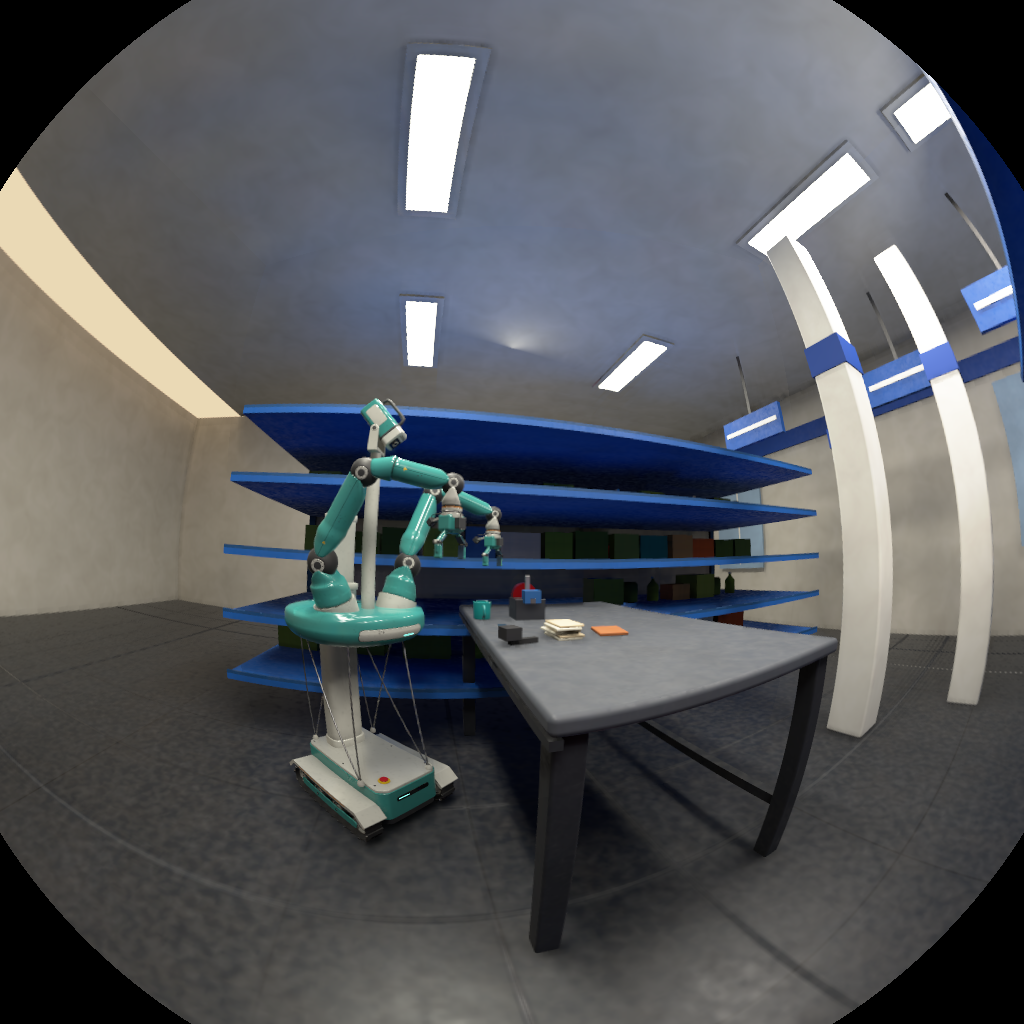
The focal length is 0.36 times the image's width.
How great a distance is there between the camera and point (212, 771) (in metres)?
0.935

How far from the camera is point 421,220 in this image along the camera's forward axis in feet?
6.850

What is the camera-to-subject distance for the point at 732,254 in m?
2.131

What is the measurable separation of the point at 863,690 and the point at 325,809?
8.569 ft

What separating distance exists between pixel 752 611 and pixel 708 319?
15.178 feet

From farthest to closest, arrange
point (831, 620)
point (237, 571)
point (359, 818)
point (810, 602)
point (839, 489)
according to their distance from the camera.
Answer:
1. point (237, 571)
2. point (810, 602)
3. point (831, 620)
4. point (839, 489)
5. point (359, 818)

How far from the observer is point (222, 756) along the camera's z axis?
3.541ft

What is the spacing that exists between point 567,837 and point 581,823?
809mm

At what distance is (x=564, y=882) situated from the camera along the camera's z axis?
0.471 meters

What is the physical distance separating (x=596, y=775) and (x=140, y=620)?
17.382ft

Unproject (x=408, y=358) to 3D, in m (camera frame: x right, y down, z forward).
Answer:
(-1.269, -1.882, 4.076)

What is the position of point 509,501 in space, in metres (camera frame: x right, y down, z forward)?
(-0.015, -0.063, 2.195)

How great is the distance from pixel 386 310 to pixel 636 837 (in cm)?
434.4

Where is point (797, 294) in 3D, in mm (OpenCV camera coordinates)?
(1869, -1424, 1558)

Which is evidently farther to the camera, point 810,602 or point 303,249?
point 810,602

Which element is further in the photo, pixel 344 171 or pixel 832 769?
pixel 344 171

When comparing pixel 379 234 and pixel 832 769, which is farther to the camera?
pixel 379 234

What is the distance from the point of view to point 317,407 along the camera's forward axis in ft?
5.758

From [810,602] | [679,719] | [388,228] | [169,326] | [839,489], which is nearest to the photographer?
[839,489]

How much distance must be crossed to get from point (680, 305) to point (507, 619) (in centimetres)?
336.1

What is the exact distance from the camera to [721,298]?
8.926 feet

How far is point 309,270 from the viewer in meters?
2.427

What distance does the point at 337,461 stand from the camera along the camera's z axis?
2721mm
